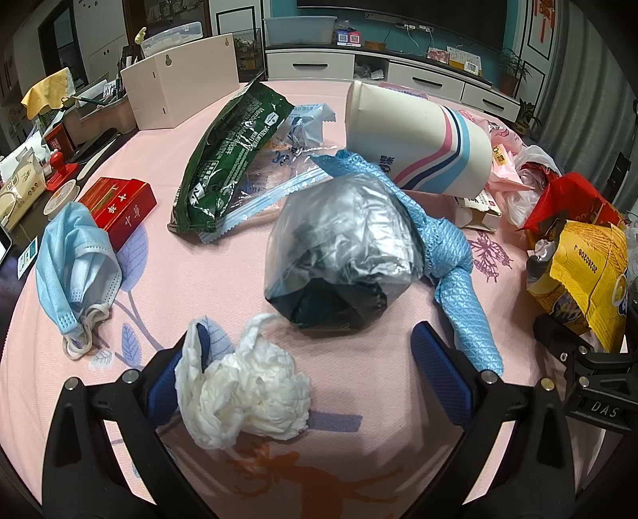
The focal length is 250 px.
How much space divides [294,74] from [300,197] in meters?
1.802

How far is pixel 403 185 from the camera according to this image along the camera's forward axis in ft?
0.459

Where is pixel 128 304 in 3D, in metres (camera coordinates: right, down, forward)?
(-0.114, 0.030, 0.122)

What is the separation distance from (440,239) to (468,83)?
2028 mm

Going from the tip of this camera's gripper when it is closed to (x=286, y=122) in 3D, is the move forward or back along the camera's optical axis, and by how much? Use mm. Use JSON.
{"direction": "forward", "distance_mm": 57}

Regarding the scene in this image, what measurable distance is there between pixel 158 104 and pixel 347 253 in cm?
35.1

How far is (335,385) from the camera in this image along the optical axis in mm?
101

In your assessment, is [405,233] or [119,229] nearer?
[405,233]

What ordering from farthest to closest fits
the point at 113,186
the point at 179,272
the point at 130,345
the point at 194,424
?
the point at 113,186, the point at 179,272, the point at 130,345, the point at 194,424

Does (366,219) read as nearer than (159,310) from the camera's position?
Yes

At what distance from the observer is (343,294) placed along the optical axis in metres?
0.086

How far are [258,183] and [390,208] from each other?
0.354 feet

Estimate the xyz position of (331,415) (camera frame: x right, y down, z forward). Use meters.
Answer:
(0.010, 0.070, 0.092)

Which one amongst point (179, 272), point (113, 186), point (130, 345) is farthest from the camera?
point (113, 186)

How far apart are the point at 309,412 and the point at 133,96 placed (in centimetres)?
44.0

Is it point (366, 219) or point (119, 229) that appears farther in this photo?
point (119, 229)

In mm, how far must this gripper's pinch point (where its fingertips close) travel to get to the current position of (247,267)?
47

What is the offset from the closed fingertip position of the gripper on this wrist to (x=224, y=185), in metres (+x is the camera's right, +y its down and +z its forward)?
(-0.054, -0.081, 0.015)

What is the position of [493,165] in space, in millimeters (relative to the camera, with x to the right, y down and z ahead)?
(152, -75, 148)

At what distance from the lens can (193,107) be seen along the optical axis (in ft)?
0.967

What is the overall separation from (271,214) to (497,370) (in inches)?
6.41

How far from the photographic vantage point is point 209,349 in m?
0.110

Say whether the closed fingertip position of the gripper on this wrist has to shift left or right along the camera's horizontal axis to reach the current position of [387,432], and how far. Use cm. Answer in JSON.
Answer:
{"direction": "right", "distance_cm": 3.6}

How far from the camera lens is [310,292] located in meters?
0.087

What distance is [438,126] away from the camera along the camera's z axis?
0.098 metres

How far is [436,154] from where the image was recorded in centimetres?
10.7

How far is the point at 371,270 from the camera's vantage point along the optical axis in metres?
0.081
